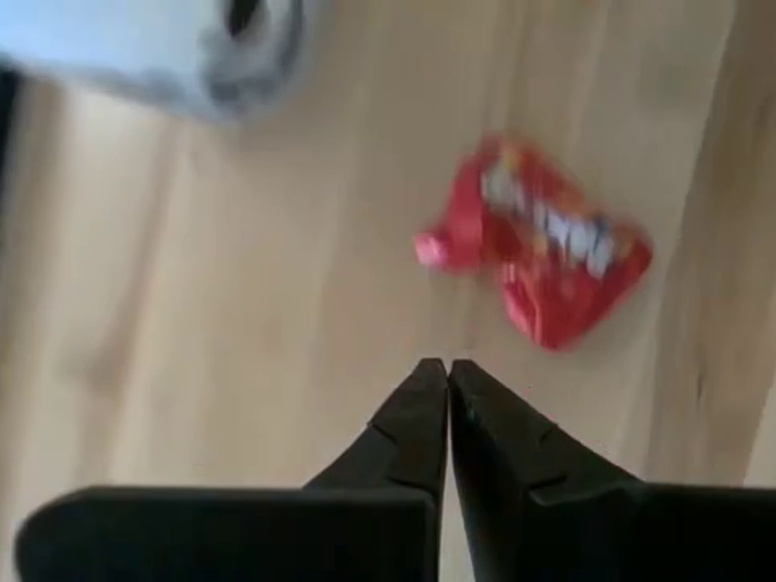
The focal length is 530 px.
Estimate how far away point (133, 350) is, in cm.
25.5
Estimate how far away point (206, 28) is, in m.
0.16
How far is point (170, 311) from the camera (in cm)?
25.1
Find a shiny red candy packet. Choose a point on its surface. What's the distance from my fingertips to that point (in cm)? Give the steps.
Where the fingertips would meet: at (450, 386), depth ≈ 11.0 cm
Shiny red candy packet: at (522, 228), depth ≈ 19.9 cm
Ahead = object depth − fingertip depth = 19.9 − 11.0 = 8.9 cm
Right of the fingertips ≈ 3.6 cm
Down from the fingertips ≈ -4.4 cm
Distance = √(ahead² + right² + down²) = √(8.9² + 3.6² + (-4.4)²) = 10.6 cm
